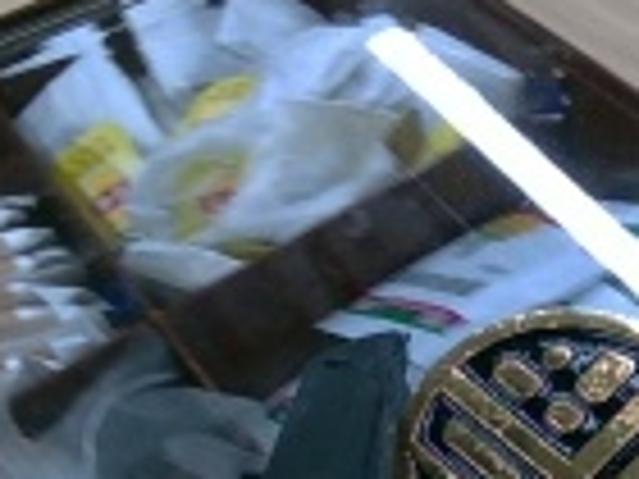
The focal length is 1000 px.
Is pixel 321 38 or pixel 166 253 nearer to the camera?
pixel 166 253

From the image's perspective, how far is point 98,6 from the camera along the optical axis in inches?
12.69

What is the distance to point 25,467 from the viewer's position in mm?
206

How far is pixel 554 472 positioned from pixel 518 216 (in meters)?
0.182

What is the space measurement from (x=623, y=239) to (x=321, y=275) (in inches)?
2.93

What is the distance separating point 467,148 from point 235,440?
0.112 m

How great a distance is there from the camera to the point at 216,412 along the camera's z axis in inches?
8.08

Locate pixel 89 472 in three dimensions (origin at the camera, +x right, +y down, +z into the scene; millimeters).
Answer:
(-45, 46, 201)

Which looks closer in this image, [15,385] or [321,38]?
[15,385]

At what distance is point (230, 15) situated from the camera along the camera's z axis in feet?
1.076

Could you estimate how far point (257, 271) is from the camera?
24.3 cm

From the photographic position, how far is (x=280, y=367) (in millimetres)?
244

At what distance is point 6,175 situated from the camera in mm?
317

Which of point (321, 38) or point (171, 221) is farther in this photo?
point (321, 38)

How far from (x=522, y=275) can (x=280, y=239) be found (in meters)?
0.060

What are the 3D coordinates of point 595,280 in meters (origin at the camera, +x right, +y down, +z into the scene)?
(0.063, 0.009, 0.219)

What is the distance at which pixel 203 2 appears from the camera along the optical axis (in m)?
0.331

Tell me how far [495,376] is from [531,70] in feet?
0.651

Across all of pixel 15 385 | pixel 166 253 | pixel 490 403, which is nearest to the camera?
pixel 490 403

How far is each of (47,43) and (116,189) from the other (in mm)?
57

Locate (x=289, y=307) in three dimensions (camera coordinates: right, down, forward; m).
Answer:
(-0.006, 0.017, 0.248)

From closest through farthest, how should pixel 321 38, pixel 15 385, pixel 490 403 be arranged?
1. pixel 490 403
2. pixel 15 385
3. pixel 321 38

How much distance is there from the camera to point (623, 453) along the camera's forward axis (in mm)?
83
